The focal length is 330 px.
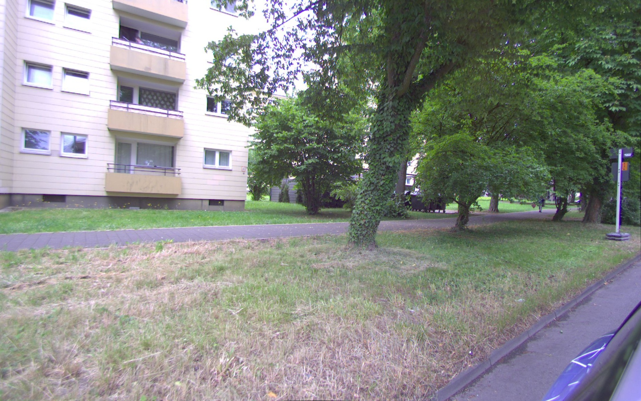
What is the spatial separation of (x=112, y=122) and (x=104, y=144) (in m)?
1.17

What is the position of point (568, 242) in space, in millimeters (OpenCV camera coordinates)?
(7522, 1314, 9869)

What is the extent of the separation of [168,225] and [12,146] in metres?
8.94

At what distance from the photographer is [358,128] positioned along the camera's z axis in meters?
6.06

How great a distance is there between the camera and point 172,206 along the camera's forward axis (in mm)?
16277

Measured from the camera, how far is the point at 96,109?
1463 centimetres

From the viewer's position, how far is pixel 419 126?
11.5 m

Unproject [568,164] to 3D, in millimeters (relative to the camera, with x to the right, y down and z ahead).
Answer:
(7920, -966, 10395)

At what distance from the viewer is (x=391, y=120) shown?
18.6 ft

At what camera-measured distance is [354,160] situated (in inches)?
253

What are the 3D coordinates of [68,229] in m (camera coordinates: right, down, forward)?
(-6.36, 0.80, 8.52)

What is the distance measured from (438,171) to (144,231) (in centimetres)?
757

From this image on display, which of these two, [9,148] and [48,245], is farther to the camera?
[9,148]

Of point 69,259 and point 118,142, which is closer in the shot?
point 69,259

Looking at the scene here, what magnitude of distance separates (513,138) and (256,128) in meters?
10.7

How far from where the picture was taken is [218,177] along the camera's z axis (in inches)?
680

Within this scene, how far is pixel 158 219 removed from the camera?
38.3 feet

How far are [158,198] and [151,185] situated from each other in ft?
3.47

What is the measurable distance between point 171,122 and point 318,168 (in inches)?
283

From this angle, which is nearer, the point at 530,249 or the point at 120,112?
the point at 530,249

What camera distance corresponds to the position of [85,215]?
11.9 meters

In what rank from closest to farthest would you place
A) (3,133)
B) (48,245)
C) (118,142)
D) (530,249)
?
(48,245), (530,249), (3,133), (118,142)

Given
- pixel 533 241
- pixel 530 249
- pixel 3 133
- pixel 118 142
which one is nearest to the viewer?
pixel 530 249
